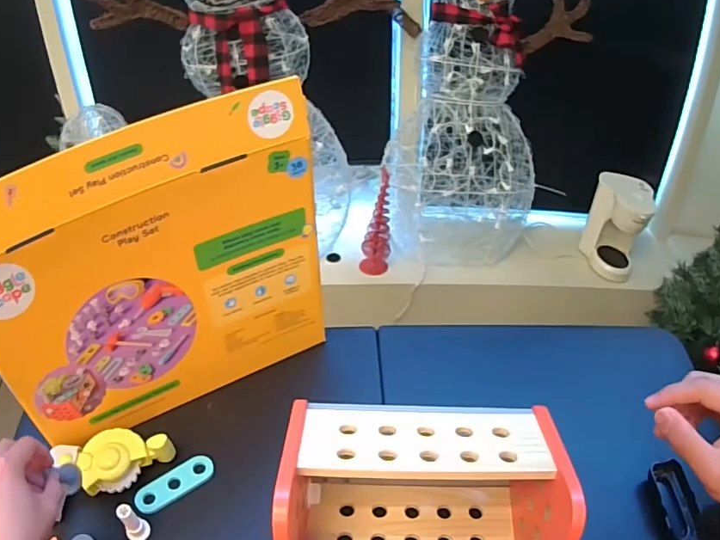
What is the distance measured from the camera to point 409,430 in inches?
17.82

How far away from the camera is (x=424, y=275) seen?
1.333 metres

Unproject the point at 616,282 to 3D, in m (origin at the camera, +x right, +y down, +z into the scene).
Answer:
(0.706, 0.010, 1.339)

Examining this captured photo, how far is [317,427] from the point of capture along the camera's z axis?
45.2 centimetres

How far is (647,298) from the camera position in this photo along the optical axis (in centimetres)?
131.4

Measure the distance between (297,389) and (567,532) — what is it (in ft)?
1.278

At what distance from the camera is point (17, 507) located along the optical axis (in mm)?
315

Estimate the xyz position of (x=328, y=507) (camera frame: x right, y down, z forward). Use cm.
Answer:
(-3.1, 24.6, 50.8)

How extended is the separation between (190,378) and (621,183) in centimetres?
116.1

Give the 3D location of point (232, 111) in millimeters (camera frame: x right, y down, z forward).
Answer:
(-114, -151, 469)

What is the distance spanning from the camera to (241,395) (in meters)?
0.641

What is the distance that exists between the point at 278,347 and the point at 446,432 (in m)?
0.283

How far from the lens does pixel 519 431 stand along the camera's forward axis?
0.448 m

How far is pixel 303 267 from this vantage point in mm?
618

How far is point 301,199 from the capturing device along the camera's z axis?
0.562 m

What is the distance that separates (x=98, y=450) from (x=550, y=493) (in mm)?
482
